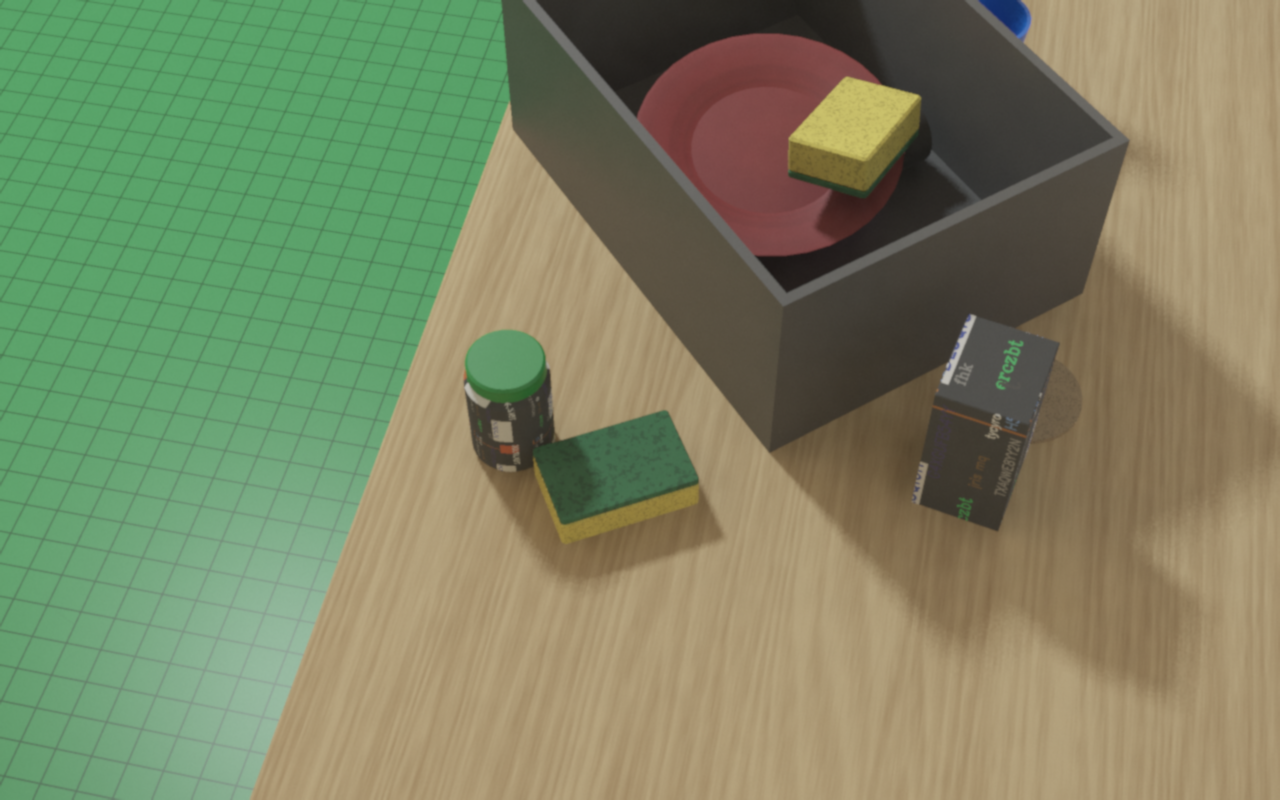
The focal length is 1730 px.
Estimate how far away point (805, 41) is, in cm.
141.9
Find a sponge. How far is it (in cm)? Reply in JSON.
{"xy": [615, 476], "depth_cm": 124.0}
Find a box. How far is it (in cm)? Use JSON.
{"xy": [983, 421], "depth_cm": 116.0}
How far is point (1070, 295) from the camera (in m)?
1.37
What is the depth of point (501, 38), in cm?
283.7
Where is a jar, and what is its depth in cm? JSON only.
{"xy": [508, 399], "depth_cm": 120.8}
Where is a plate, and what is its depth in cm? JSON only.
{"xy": [747, 132], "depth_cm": 139.2}
